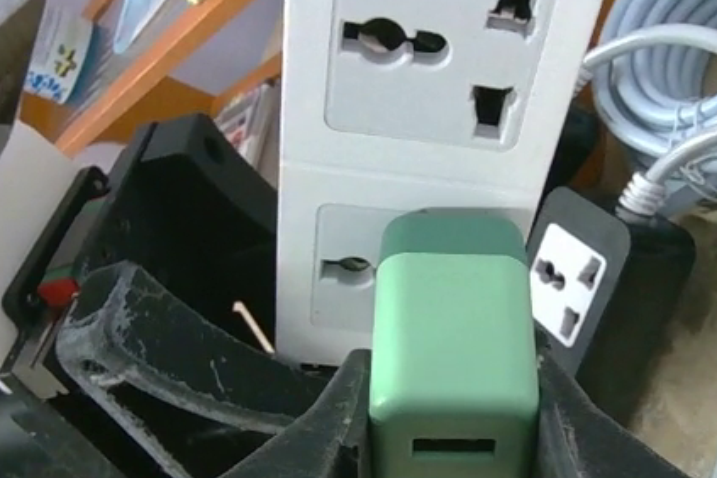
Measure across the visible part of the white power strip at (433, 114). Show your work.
Real size: about 4.7 cm
Opposite edges: (283, 110), (563, 118)
Size in the image = sqrt((563 - 283)^2 + (118 - 110)^2) = 280 px
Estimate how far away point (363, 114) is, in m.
0.124
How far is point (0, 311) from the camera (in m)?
0.143
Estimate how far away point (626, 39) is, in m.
0.258
